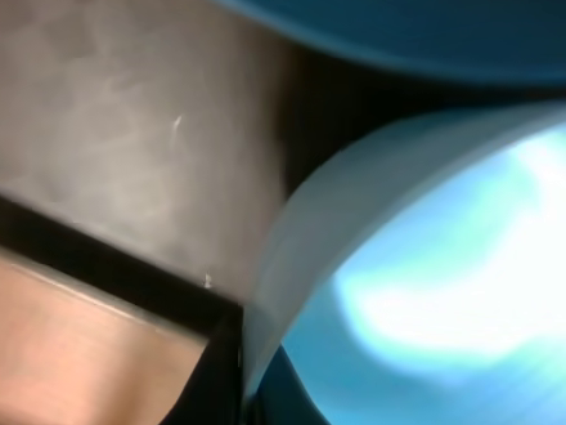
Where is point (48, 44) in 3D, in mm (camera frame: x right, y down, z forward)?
(-67, -48, 111)

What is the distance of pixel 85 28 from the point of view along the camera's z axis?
11.0 centimetres

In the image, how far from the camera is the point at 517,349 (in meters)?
0.152

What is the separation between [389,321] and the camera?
0.149 m

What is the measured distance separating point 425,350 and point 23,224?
0.147m

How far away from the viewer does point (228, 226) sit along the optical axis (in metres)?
0.140

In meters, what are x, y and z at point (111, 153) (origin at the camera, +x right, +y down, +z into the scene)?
(-0.054, -0.018, 0.126)

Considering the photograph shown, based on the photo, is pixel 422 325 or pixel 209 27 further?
pixel 422 325

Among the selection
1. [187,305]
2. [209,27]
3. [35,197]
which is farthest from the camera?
[187,305]

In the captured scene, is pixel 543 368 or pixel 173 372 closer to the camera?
pixel 543 368

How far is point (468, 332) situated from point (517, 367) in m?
0.019

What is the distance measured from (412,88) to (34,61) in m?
0.109

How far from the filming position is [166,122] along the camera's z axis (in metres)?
0.123

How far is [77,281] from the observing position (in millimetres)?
148

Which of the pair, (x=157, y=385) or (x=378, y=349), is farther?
(x=157, y=385)

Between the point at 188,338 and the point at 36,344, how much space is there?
6.4cm

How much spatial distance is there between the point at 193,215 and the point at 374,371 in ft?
0.267

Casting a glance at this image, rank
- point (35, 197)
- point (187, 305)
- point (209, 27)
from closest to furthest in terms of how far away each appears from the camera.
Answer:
point (209, 27)
point (35, 197)
point (187, 305)

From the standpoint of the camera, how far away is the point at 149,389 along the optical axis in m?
0.174

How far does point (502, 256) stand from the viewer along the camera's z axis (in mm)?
143

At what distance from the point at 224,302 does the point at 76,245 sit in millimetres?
57

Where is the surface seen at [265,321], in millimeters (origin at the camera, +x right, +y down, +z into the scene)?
(-4, 22, 84)

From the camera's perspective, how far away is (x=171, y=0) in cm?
10.8
